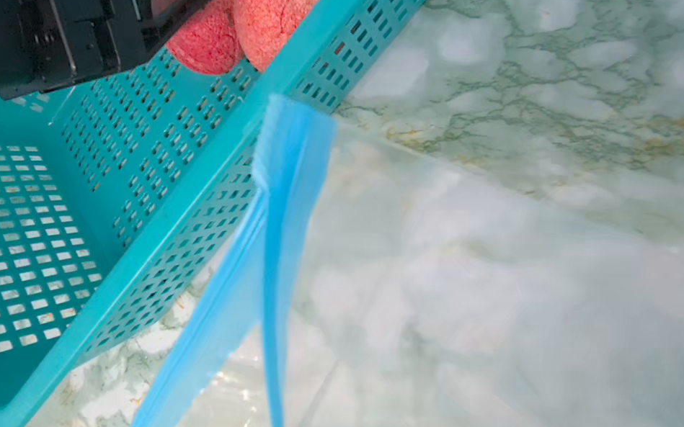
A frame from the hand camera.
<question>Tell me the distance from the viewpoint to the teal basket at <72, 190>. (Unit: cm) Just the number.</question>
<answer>35.3</answer>
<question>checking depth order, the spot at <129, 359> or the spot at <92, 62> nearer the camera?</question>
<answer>spot at <92, 62></answer>
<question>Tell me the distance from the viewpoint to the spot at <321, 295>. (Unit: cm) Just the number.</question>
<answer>27.0</answer>
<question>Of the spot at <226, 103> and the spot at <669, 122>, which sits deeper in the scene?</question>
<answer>spot at <226, 103></answer>
